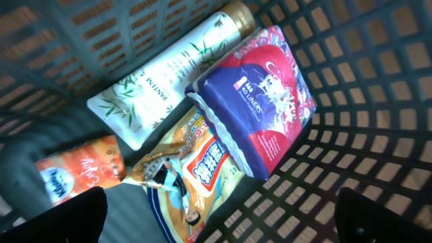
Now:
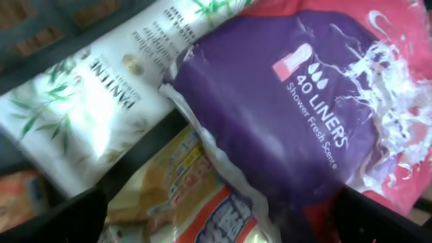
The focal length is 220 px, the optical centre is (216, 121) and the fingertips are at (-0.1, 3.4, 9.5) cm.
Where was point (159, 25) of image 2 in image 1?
[180, 60]
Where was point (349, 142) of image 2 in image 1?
[262, 111]
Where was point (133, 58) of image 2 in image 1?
[167, 76]
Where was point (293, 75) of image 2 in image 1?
[240, 87]
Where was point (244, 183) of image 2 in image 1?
[226, 131]
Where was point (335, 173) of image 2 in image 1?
[258, 122]
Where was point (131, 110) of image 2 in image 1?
[165, 101]
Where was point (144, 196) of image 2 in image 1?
[172, 145]
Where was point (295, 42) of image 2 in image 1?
[241, 75]
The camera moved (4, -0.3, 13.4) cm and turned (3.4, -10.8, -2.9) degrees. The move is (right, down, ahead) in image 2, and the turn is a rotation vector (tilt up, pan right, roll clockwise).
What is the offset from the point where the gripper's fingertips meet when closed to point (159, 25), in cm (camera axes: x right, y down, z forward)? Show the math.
In image 1: (180, 60)
Lens distortion: small
Corrected for the turn = (180, 60) rotated by (-3.4, 10.8, 2.9) degrees = (225, 74)
Disparity in x = 225 - 159 = 66 px
Pixels from centre = 225 - 216 = 9 px
Depth = (focal length × move right - pixels from centre × move ahead) / disparity = (220 × 4 - 9 × 13.4) / 66 = (880 - 120.6) / 66 = 759.4 / 66 = 11.5 cm
Right of the camera = (x - centre x) × depth / focal length = (159 - 216) × 11.5 / 220 = -3.0 cm
Down from the camera = (y - centre y) × depth / focal length = (25 - 121) × 11.5 / 220 = -5.0 cm
Offset = (right, down, depth) - fingertips = (-3.0, -5.0, 11.5) - (-0.1, 3.4, 9.5) = (-2.9, -8.4, 2.0) cm
Would closing now pinch that exact spot? no
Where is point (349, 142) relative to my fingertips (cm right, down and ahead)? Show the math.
In image 1: (262, 111)
Lens distortion: small
Corrected for the turn = (262, 111) rotated by (-3.4, 10.8, 2.9) degrees = (308, 127)
Disparity in x = 308 - 349 = -41 px
Pixels from centre = 308 - 216 = 92 px
Depth = (focal length × move right - pixels from centre × move ahead) / disparity = (220 × 4 - 92 × 13.4) / (-41) = (880 - 1232.8) / (-41) = -352.8 / (-41) = 8.6 cm
Right of the camera = (x - centre x) × depth / focal length = (349 - 216) × 8.6 / 220 = 5.2 cm
Down from the camera = (y - centre y) × depth / focal length = (142 - 121) × 8.6 / 220 = 0.8 cm
Offset = (right, down, depth) - fingertips = (5.2, 0.8, 8.6) - (-0.1, 3.4, 9.5) = (5.3, -2.6, -0.9) cm
Would closing now pinch that exact spot? no
